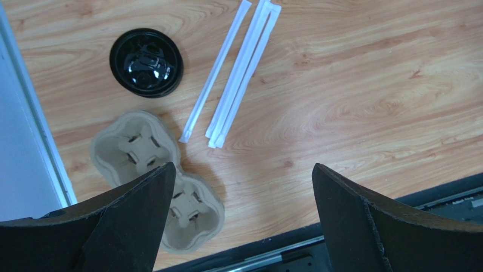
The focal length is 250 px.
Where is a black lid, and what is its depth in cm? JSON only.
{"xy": [145, 59], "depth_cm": 33.1}
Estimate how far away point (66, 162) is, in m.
0.384
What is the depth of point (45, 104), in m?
0.372
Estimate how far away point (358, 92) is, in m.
0.408
